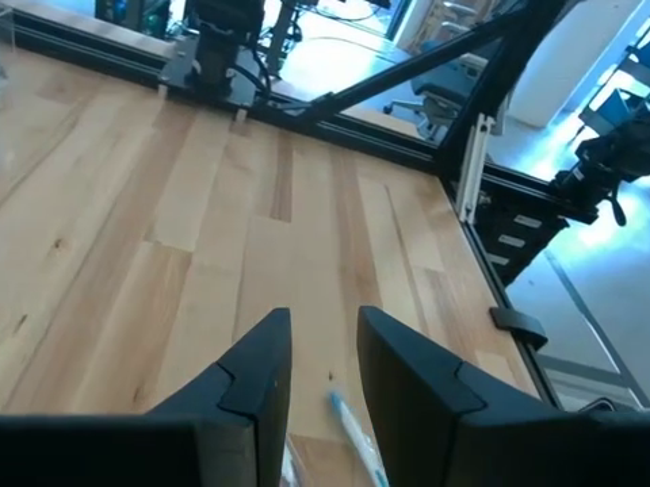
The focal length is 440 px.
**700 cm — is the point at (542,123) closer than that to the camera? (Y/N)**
Y

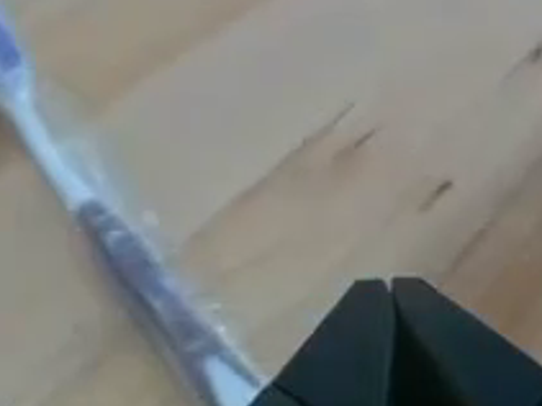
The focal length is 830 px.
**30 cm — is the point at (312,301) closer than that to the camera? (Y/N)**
Y

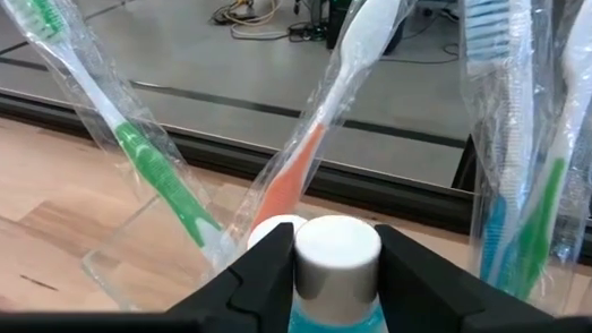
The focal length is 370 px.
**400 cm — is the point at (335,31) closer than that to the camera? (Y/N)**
Y

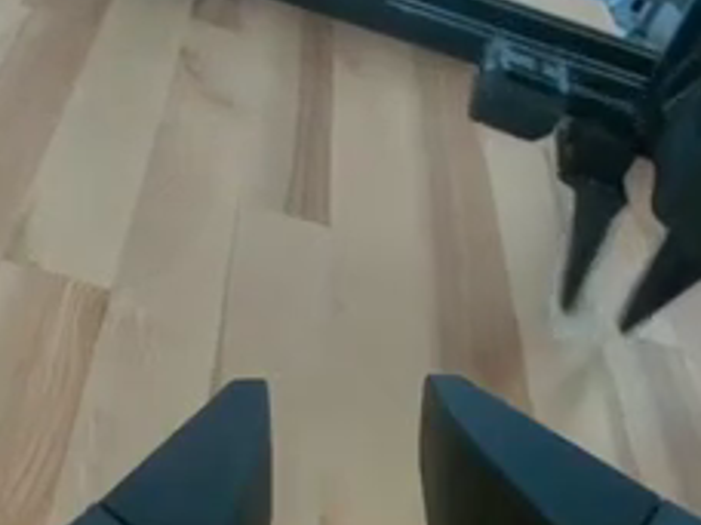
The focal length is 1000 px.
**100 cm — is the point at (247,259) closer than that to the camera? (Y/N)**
Y

